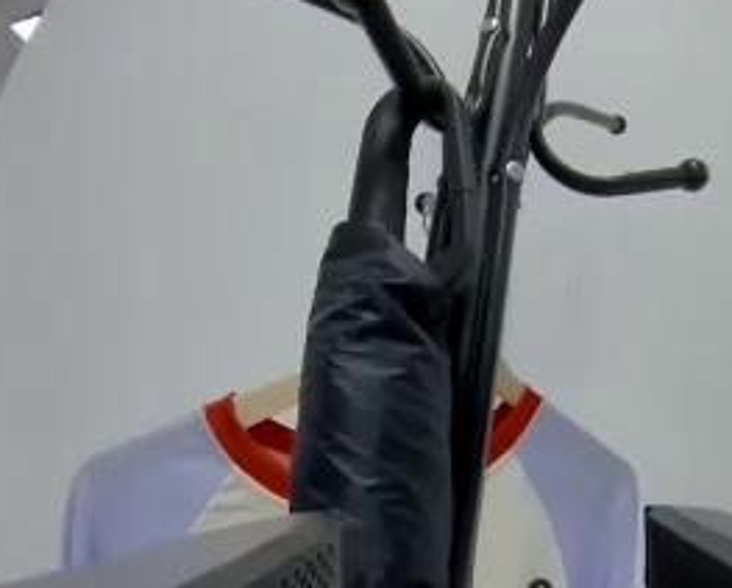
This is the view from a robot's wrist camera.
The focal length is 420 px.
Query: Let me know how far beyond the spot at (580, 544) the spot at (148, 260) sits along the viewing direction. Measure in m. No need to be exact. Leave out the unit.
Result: 0.37
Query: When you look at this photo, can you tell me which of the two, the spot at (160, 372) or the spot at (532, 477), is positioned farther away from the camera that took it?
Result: spot at (160, 372)
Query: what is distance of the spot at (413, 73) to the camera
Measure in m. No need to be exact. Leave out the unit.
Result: 0.14
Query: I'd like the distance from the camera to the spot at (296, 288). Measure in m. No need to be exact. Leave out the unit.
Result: 0.59
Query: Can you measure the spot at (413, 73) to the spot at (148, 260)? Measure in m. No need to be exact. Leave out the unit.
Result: 0.63
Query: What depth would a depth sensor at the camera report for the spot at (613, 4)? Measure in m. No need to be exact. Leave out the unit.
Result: 0.57
